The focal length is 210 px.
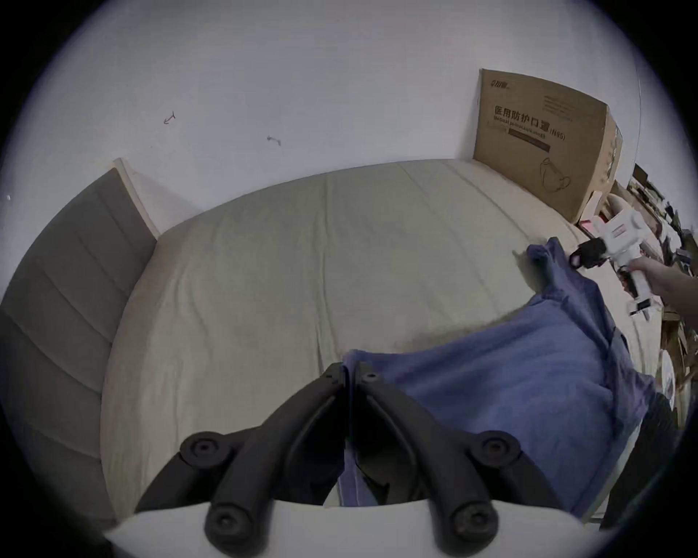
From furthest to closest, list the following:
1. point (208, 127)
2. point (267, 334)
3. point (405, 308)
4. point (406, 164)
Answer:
point (406, 164), point (208, 127), point (405, 308), point (267, 334)

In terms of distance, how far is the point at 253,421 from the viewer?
0.188 m

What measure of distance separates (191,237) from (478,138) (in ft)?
4.017

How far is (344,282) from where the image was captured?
0.372 m

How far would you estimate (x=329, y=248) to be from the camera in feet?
1.458

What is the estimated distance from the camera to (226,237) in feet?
1.447

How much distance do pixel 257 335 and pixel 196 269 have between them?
0.226m

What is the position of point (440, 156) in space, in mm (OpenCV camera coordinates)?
(409, -558, 768)

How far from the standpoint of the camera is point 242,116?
0.477 metres

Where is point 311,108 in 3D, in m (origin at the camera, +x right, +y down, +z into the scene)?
(-0.126, -0.573, 0.529)

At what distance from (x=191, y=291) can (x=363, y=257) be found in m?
0.352

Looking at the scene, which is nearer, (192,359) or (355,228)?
(192,359)

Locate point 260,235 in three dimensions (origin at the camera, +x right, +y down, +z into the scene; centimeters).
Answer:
(-21.3, -10.6, 45.8)

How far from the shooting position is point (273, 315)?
0.303m

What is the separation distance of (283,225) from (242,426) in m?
0.448

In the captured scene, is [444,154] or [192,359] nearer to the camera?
[192,359]

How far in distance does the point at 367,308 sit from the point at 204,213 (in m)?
0.594

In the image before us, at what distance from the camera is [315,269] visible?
390mm

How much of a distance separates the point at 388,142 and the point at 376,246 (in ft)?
1.711

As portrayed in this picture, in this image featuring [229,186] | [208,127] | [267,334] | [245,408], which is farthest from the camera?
[229,186]

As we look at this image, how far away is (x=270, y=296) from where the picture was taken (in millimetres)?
330

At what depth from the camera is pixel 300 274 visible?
0.376m
